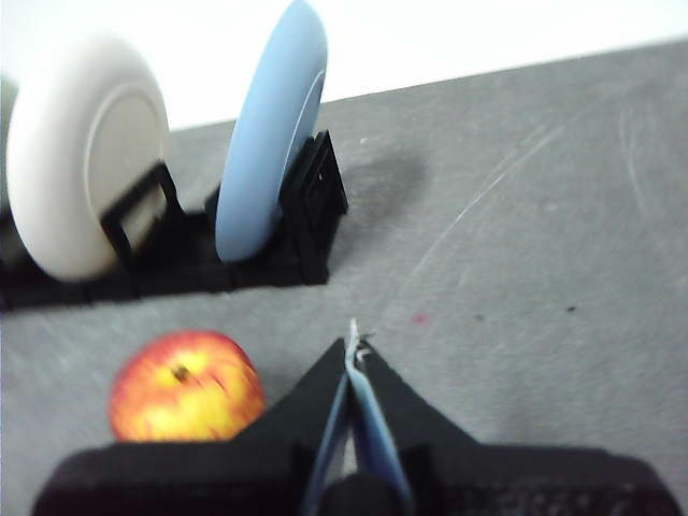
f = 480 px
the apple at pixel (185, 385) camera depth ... 9 in
